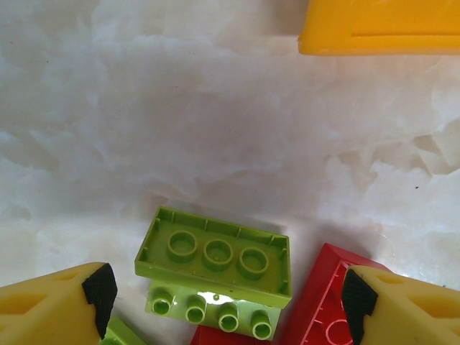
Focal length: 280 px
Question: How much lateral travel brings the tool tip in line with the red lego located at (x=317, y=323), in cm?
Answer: right by 4.1 cm

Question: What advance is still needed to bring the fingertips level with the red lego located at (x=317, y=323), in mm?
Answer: around 16 mm

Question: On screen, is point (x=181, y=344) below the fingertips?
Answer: yes

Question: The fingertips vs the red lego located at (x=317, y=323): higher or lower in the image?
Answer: higher

